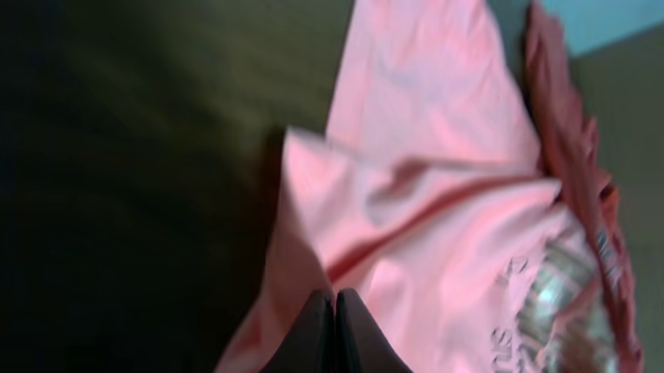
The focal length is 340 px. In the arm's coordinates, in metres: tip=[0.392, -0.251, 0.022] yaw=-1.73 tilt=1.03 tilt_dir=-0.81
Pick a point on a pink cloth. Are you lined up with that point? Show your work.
Pink cloth: pixel (568, 133)
Where the gripper would land if lowered vertically: (282, 303)
Offset right in the picture ≈ 0.365 m
Offset up in the picture ≈ 0.178 m
Picture right, in the arm's axes = (cos(yaw), sin(yaw)) = (cos(-1.73), sin(-1.73)) = (-0.159, -0.987)
Picture up, in the arm's axes = (-sin(yaw), cos(yaw)) = (0.987, -0.159)
Move = offset right × picture right + offset up × picture up = 0.365 × (-0.159, -0.987) + 0.178 × (0.987, -0.159) = (0.118, -0.389) m
New position = tip + move = (0.392, -0.251) + (0.118, -0.389) = (0.510, -0.640) m
Length of the move = √(0.118² + (-0.389)²) = 0.407 m
Lined up (within 0.02 m)? 0.407 ≥ 0.02, so no
